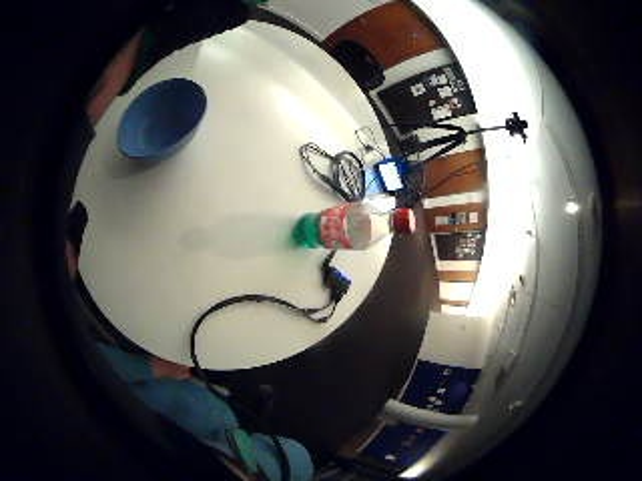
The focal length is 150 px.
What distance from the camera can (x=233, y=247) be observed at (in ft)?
0.73

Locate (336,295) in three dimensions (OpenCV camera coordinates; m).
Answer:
(0.026, 0.166, 0.374)

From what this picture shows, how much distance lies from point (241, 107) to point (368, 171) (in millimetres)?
449

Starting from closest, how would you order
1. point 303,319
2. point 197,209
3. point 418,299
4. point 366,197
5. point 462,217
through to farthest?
point 197,209 < point 303,319 < point 366,197 < point 418,299 < point 462,217

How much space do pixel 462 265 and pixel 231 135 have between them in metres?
4.46

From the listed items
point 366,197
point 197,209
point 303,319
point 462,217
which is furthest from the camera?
point 462,217

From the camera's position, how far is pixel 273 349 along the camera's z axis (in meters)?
0.25

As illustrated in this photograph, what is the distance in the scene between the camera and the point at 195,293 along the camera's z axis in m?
0.17

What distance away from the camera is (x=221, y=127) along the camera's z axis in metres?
0.20

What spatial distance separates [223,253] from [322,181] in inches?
10.68

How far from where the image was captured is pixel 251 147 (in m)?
0.24

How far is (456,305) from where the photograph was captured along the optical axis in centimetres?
267.9

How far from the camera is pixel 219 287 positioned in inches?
7.86

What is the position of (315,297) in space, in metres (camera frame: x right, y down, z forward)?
(-0.023, 0.154, 0.336)

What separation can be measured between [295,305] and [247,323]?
10.6 centimetres

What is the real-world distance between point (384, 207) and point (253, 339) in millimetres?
611

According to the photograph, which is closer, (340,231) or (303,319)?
(340,231)

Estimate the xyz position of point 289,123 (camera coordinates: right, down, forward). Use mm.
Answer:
(-85, -257, 303)

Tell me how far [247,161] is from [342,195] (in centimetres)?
23.9

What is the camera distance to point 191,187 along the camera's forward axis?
0.569ft

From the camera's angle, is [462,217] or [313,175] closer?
[313,175]

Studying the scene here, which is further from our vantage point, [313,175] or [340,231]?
[313,175]

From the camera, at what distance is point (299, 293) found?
30.7 cm
